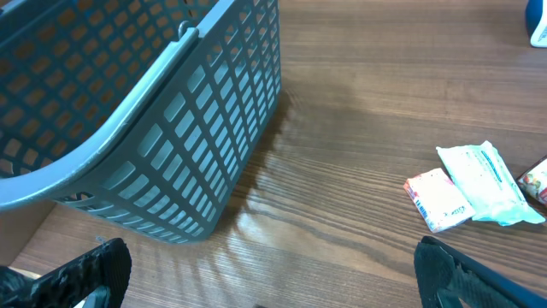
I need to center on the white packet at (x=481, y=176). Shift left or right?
right
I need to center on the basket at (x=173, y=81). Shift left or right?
left
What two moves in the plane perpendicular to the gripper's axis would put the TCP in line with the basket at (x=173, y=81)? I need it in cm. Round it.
left by 7cm, up by 3cm
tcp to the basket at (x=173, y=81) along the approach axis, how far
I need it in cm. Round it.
14cm
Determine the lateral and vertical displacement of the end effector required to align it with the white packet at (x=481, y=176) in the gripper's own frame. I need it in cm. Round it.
right by 27cm, down by 11cm
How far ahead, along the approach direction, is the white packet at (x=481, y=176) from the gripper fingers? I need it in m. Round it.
0.24m
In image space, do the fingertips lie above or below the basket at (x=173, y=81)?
below
